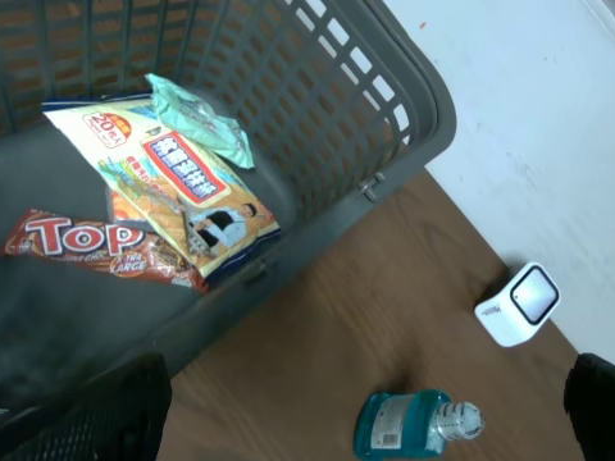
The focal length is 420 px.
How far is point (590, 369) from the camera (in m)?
0.087
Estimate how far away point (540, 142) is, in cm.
63.1
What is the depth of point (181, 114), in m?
0.436
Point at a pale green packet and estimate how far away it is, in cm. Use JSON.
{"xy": [185, 113], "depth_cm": 44.0}
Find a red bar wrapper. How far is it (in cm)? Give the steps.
Pixel: (119, 250)
Opposite edges: (103, 272), (112, 224)
Apparent size = √((112 - 103)² + (272 - 224)²) = 49 px
Real size ≈ 4.6 cm
Distance from the camera = focal length · real size / apparent size = 420 · 4.6 / 49 = 39.4 cm
